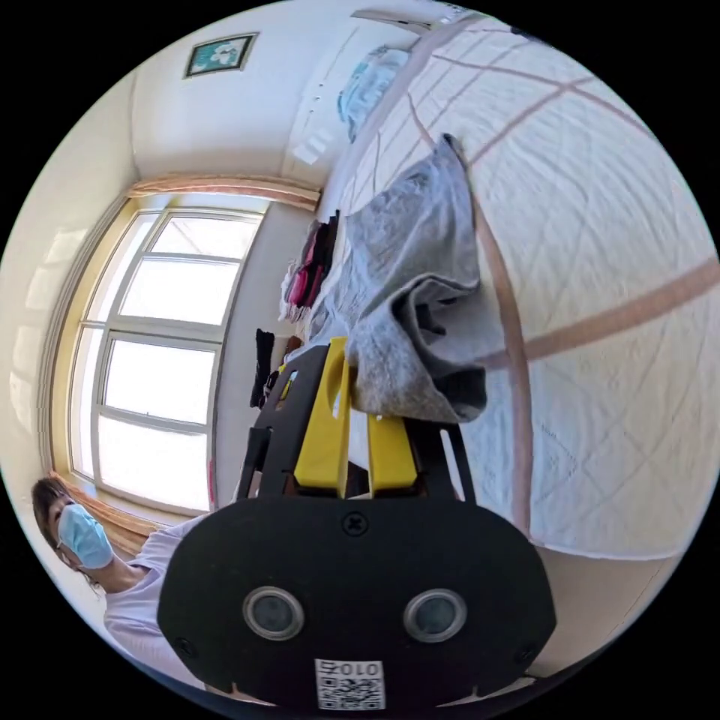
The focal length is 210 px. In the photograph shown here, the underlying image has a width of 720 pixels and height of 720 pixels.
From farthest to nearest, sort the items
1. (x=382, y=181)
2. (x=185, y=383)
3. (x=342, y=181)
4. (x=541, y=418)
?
(x=185, y=383) > (x=342, y=181) > (x=382, y=181) > (x=541, y=418)

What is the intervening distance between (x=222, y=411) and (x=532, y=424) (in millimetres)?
1531

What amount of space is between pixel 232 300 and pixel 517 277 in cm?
169.1

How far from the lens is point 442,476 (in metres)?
0.06

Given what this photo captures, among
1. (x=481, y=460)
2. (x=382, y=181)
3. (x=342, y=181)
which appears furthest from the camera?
(x=342, y=181)

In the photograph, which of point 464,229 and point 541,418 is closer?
point 541,418

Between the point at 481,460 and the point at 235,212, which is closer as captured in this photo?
the point at 481,460

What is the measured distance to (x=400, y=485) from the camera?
0.198 feet

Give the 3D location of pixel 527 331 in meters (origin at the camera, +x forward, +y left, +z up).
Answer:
(0.096, -0.095, 0.021)

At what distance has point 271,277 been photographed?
1456 mm

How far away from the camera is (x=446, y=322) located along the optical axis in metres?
0.15

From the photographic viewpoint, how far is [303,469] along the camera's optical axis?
0.202ft

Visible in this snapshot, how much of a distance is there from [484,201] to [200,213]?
2.76 meters

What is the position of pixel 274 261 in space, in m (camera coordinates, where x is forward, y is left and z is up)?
(1.485, 0.704, 0.867)

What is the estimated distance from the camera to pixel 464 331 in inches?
5.45

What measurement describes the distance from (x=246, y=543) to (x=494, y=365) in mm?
145

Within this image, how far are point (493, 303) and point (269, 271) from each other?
172.4cm

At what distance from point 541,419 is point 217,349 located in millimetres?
1771

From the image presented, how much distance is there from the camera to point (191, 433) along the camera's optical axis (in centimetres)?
119.5

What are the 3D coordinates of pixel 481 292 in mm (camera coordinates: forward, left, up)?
(126, -83, 53)

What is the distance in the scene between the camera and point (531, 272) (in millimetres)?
91

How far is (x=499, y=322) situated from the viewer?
0.11m

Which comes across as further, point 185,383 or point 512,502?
point 185,383
